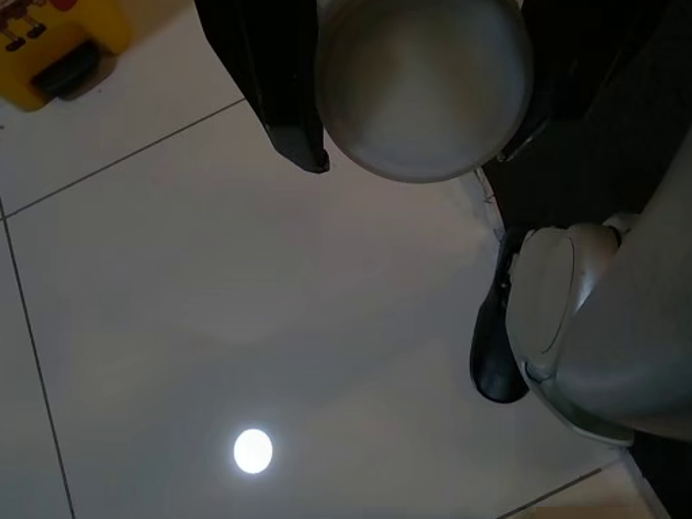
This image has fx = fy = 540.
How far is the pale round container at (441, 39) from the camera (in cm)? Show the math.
True size ≈ 3.3 cm
Endpoints: (319, 42), (529, 38)
Size in the image = sqrt((529 - 319)^2 + (42 - 38)^2) = 210 px
Depth = focal length * true size / size in the image = 540 * 3.3 / 210 = 8.5 cm
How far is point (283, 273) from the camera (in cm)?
61.9
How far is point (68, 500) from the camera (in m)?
0.604
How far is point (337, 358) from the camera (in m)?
0.589
